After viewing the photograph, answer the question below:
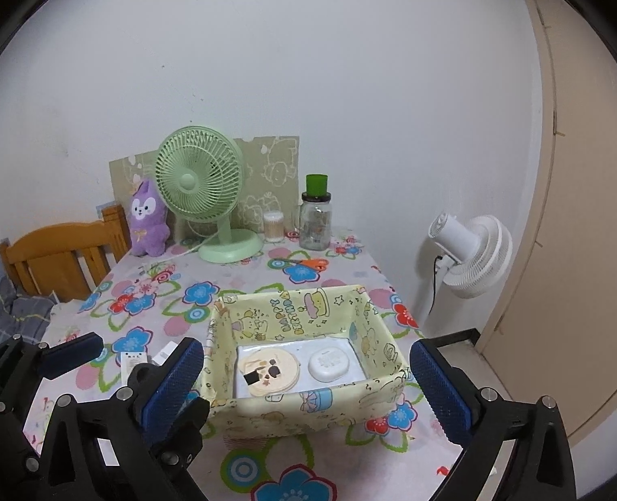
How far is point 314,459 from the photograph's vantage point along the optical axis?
198 mm

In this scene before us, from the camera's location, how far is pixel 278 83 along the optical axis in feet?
1.836

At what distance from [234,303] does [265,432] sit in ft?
0.532

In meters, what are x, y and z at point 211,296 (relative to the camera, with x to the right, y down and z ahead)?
(-0.191, 0.089, 0.459)

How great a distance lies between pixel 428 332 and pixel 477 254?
26.40 inches

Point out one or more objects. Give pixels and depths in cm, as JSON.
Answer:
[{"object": "white earbud case", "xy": [329, 364], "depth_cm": 28.7}, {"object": "round compact", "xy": [270, 371], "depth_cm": 28.8}, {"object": "yellow cartoon storage box", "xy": [227, 316], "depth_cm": 30.0}]

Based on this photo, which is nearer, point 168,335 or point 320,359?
point 320,359

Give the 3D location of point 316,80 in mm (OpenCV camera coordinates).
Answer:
(23, -468, 567)

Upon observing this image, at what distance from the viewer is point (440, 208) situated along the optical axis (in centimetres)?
78.4

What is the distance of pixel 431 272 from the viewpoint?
905 millimetres

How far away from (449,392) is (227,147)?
1.590 feet

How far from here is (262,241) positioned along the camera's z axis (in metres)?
0.669

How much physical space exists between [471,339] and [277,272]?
1.327 meters

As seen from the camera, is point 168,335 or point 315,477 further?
point 168,335

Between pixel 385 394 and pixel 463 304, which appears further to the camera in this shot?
pixel 463 304

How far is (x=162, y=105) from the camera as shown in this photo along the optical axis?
1.731ft

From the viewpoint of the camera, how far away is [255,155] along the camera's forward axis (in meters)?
0.647

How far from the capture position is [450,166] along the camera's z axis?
72.0cm
